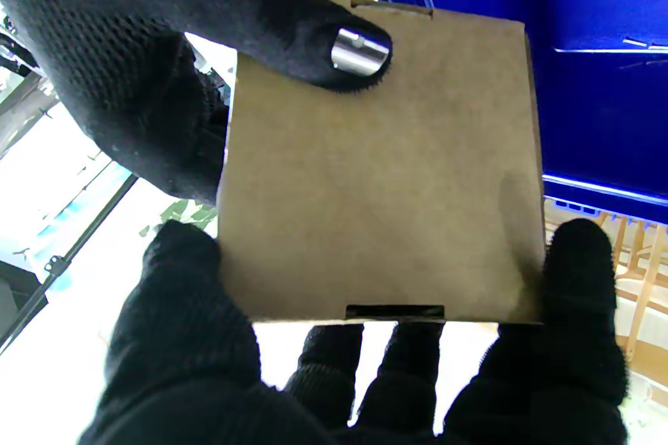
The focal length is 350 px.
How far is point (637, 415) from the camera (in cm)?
45.7
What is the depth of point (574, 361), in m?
0.090
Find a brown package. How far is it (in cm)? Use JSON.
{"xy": [383, 208], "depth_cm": 9.5}
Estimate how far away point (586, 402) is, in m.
0.084
